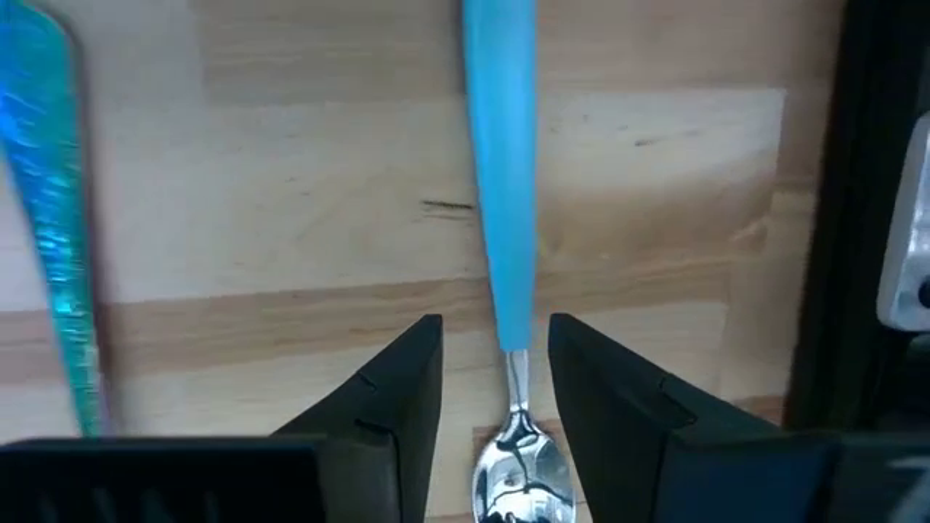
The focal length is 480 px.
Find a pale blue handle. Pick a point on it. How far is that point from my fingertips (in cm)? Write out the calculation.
Where the fingertips would meet: pixel (510, 341), depth ≈ 10.9 cm
Pale blue handle: pixel (499, 21), depth ≈ 10.1 cm
Ahead = object depth - fingertip depth = 10.1 - 10.9 = -0.8 cm
Right of the fingertips ≈ -0.3 cm
Down from the fingertips ≈ -7.0 cm
Total distance = √(ahead² + right² + down²) = √((-0.8)² + (-0.3)² + (-7.0)²) = 7.1 cm
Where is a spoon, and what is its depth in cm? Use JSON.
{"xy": [520, 484], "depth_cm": 13.2}
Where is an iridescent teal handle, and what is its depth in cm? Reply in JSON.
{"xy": [39, 118], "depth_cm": 10.0}
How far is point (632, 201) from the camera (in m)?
0.12
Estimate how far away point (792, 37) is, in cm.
11.2
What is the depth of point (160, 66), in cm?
10.3
